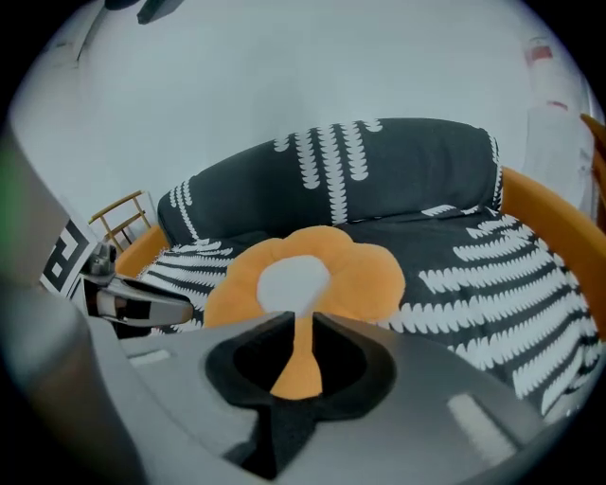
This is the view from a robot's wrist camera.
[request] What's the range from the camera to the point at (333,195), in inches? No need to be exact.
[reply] Roughly 15 in
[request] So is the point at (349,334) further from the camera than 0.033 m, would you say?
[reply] Yes
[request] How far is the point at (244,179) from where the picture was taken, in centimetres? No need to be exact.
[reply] Roughly 39 cm
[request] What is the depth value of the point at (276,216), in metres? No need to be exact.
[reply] Roughly 0.45 m
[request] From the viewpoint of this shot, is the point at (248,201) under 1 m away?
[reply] Yes
